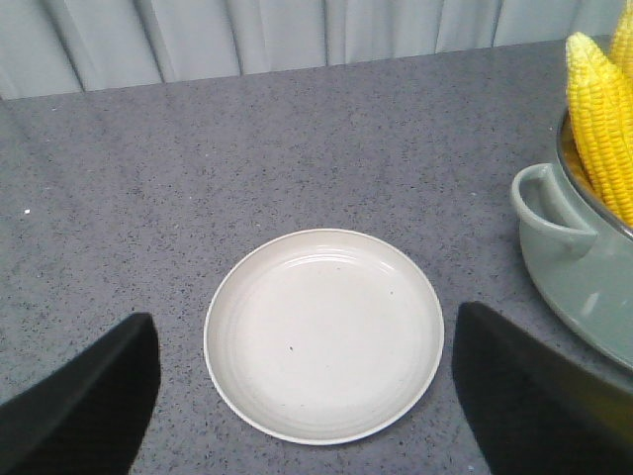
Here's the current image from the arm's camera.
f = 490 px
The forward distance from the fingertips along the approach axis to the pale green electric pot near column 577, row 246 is 7.8 in.
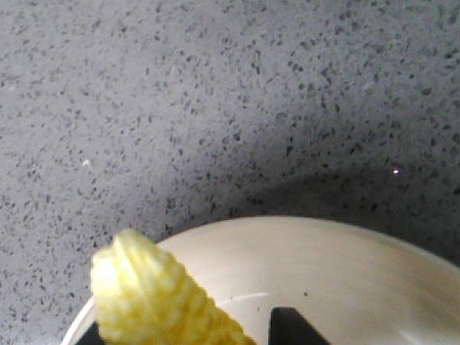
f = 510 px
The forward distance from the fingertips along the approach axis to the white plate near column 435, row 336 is 1.2 in.
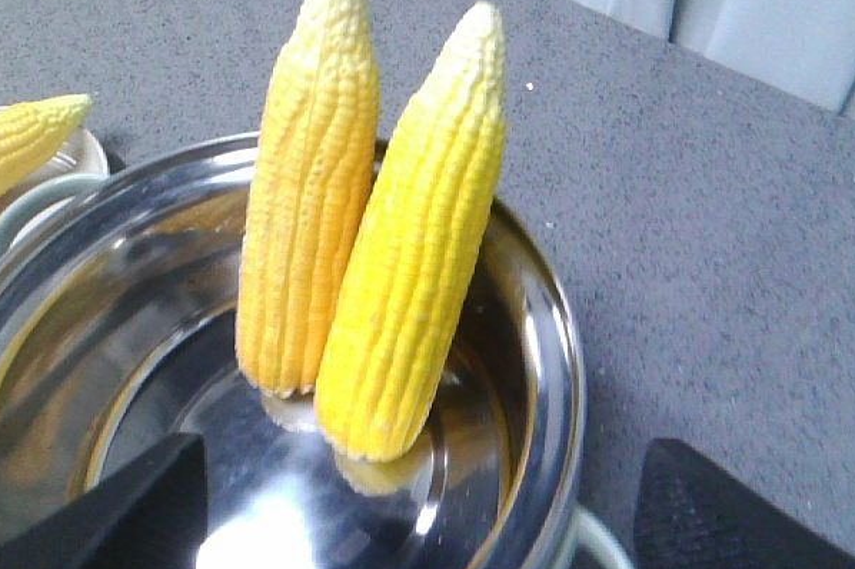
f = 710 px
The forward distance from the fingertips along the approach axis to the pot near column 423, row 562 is 5.5 in.
